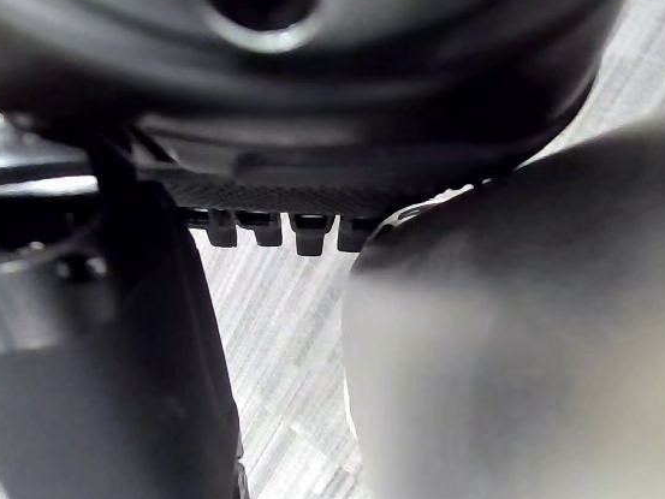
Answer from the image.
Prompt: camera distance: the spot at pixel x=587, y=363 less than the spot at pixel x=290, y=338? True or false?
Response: True

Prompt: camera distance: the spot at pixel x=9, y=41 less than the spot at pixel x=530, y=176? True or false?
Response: True

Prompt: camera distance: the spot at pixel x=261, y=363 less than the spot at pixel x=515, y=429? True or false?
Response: False

